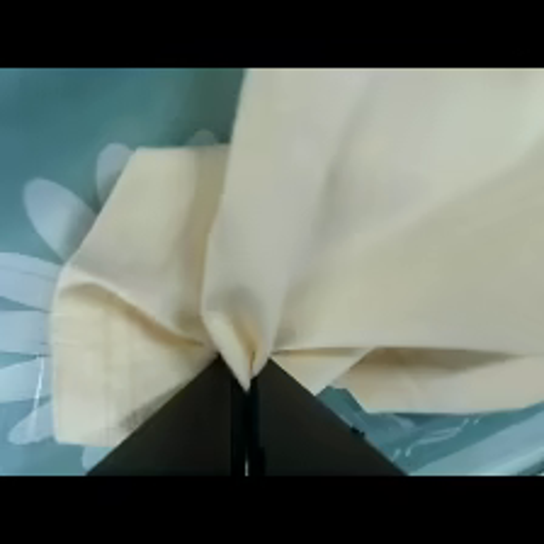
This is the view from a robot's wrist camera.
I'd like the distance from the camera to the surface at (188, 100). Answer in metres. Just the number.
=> 0.134
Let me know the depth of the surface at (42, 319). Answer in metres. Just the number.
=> 0.152
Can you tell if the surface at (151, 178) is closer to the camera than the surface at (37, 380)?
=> yes
